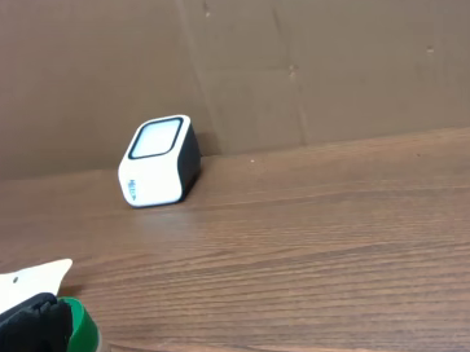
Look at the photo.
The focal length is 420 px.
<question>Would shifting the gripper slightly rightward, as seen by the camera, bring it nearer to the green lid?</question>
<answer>no</answer>
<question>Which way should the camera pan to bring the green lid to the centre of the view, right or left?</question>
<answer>left</answer>
